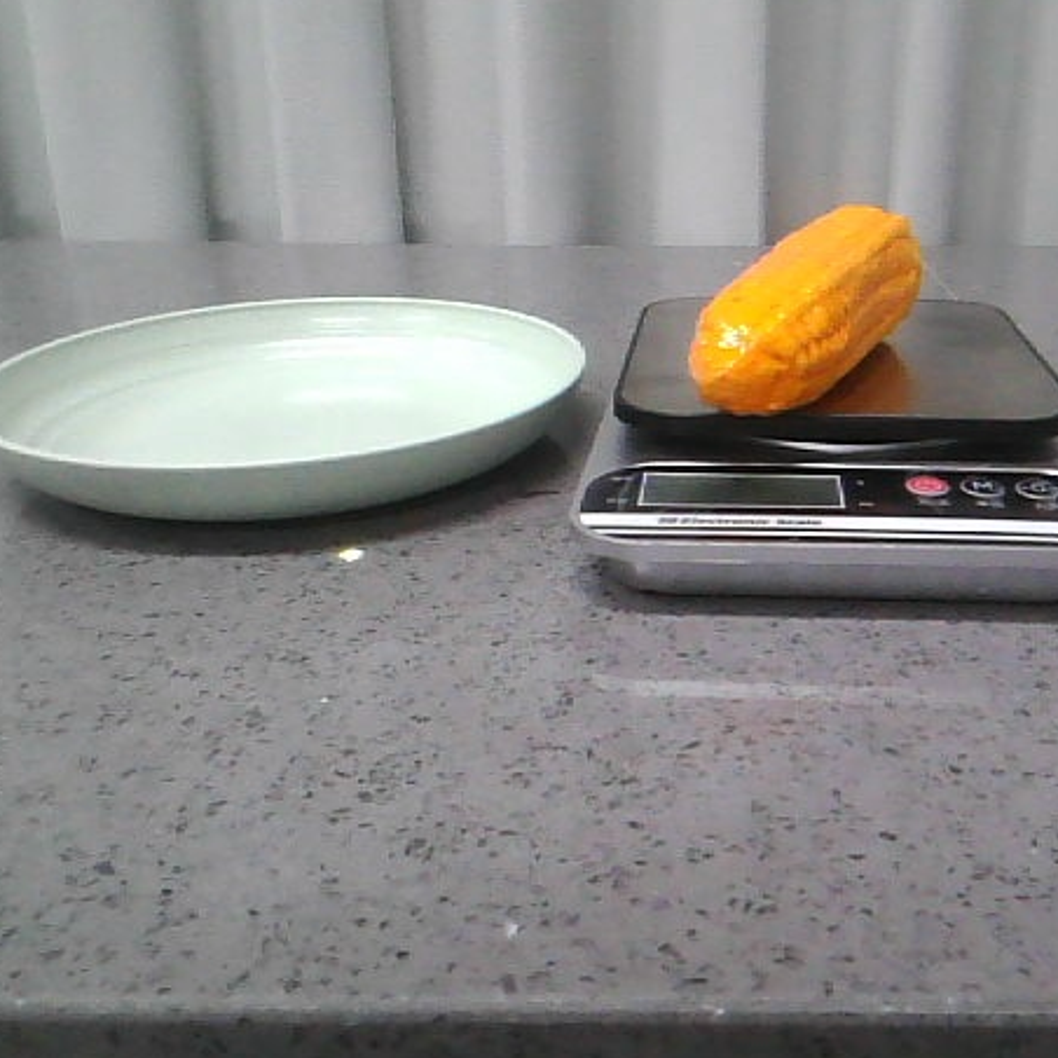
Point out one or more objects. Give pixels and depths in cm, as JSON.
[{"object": "orange wrapped corn cob", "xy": [808, 303], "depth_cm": 31.0}, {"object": "silver black kitchen scale", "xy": [846, 431], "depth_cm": 32.3}, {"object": "pale green round plate", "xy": [139, 415], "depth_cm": 42.5}, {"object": "grey pleated curtain", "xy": [80, 118], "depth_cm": 73.4}]
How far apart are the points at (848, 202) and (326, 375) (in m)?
0.461
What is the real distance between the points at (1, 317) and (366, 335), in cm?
47.9
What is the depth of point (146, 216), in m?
0.765
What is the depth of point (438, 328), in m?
0.478
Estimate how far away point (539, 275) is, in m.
0.771
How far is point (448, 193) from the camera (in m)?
0.800
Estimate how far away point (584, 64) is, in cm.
76.3
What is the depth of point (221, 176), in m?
0.814
